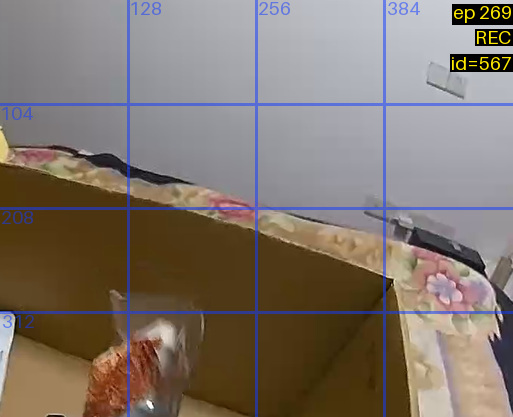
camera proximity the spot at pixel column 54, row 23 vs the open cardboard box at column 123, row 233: The open cardboard box at column 123, row 233
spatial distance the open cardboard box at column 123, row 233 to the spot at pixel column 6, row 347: 0.4 feet
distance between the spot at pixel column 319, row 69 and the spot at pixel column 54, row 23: 3.6 feet
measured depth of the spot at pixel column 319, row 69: 5.8 feet
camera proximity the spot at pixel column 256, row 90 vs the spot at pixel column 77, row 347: The spot at pixel column 77, row 347
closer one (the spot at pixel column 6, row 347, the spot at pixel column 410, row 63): The spot at pixel column 6, row 347
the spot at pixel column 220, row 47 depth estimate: 5.8 feet
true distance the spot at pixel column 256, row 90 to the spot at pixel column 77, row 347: 5.4 feet
